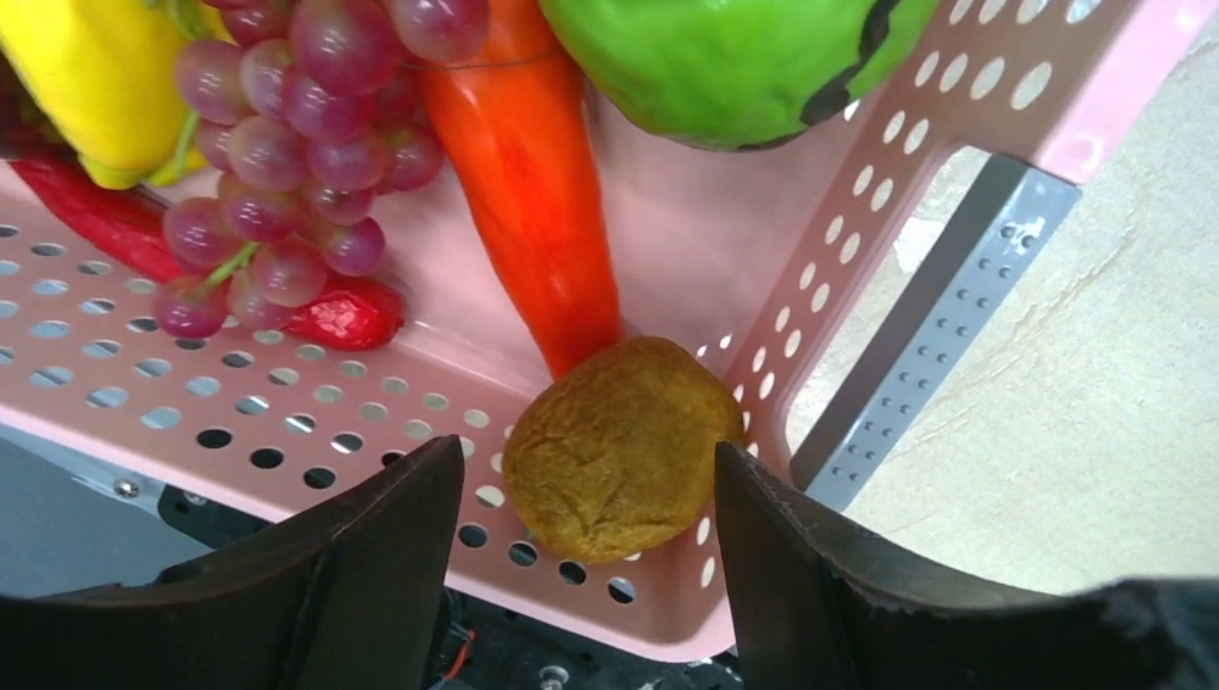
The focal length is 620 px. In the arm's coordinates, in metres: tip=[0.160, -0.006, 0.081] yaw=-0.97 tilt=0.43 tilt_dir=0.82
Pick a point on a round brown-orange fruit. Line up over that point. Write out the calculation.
Round brown-orange fruit: pixel (621, 449)
Spot straight below the gripper: (592, 429)
Offset right in the picture: about 0.008 m
Offset up in the picture: about -0.004 m
Picture right, in the arm's axes = (cos(yaw), sin(yaw)) = (cos(-0.97), sin(-0.97)) = (0.565, -0.825)
Picture up, in the arm's axes = (-sin(yaw), cos(yaw)) = (0.825, 0.565)
Move = offset right * picture right + offset up * picture up = 0.008 * (0.565, -0.825) + (-0.004) * (0.825, 0.565) = (0.001, -0.009) m
Goal = tip + move = (0.160, -0.006) + (0.001, -0.009) = (0.161, -0.015) m
Length of the move = sqrt(0.001^2 + (-0.009)^2) = 0.009 m
Lined up before the move (within 0.02 m)? 0.009 < 0.02, so yes
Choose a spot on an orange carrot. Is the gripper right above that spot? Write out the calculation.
Orange carrot: pixel (532, 187)
Spot straight below the gripper: (592, 429)
Offset right in the picture: about -0.019 m
Offset up in the picture: about 0.055 m
Picture right, in the arm's axes = (cos(yaw), sin(yaw)) = (cos(-0.97), sin(-0.97)) = (0.565, -0.825)
Picture up, in the arm's axes = (-sin(yaw), cos(yaw)) = (0.825, 0.565)
Move = offset right * picture right + offset up * picture up = -0.019 * (0.565, -0.825) + 0.055 * (0.825, 0.565) = (0.035, 0.047) m
Goal = tip + move = (0.160, -0.006) + (0.035, 0.047) = (0.195, 0.041) m
Length of the move = sqrt(0.035^2 + 0.047^2) = 0.059 m
Lined up (within 0.02 m)? 0.059 >= 0.02, so no
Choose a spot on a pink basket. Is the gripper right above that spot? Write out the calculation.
Pink basket: pixel (935, 130)
Spot straight below the gripper: (592, 429)
Offset right in the picture: about 0.075 m
Offset up in the picture: about 0.072 m
Picture right, in the arm's axes = (cos(yaw), sin(yaw)) = (cos(-0.97), sin(-0.97)) = (0.565, -0.825)
Picture up, in the arm's axes = (-sin(yaw), cos(yaw)) = (0.825, 0.565)
Move = offset right * picture right + offset up * picture up = 0.075 * (0.565, -0.825) + 0.072 * (0.825, 0.565) = (0.102, -0.021) m
Goal = tip + move = (0.160, -0.006) + (0.102, -0.021) = (0.262, -0.027) m
Length of the move = sqrt(0.102^2 + (-0.021)^2) = 0.104 m
Lined up (within 0.02 m)? 0.104 >= 0.02, so no
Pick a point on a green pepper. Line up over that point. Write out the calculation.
Green pepper: pixel (733, 58)
Spot straight below the gripper: (592, 429)
Offset right in the picture: about 0.027 m
Offset up in the picture: about 0.086 m
Picture right, in the arm's axes = (cos(yaw), sin(yaw)) = (cos(-0.97), sin(-0.97)) = (0.565, -0.825)
Picture up, in the arm's axes = (-sin(yaw), cos(yaw)) = (0.825, 0.565)
Move = offset right * picture right + offset up * picture up = 0.027 * (0.565, -0.825) + 0.086 * (0.825, 0.565) = (0.086, 0.026) m
Goal = tip + move = (0.160, -0.006) + (0.086, 0.026) = (0.246, 0.020) m
Length of the move = sqrt(0.086^2 + 0.026^2) = 0.090 m
Lined up before the move (within 0.02 m)? 0.090 >= 0.02, so no
